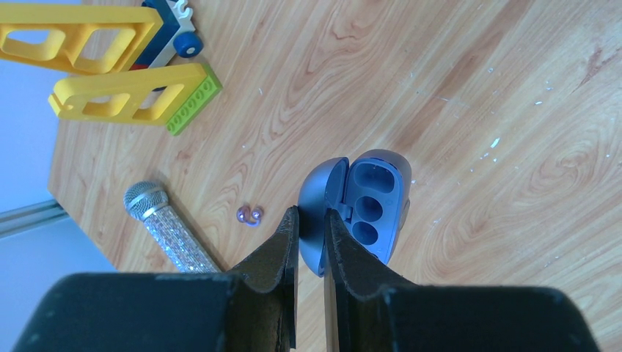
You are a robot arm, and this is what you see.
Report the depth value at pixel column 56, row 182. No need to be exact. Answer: ~22 inches
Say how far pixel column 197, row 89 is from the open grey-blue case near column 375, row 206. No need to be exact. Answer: ~11 inches
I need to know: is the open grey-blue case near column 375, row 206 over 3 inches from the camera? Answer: yes
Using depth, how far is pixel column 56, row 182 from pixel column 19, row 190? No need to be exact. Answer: ~2 inches
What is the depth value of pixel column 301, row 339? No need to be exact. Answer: ~15 inches
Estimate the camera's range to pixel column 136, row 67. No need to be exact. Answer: ~13 inches
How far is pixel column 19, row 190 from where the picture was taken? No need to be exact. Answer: ~21 inches
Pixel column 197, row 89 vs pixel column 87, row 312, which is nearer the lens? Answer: pixel column 87, row 312
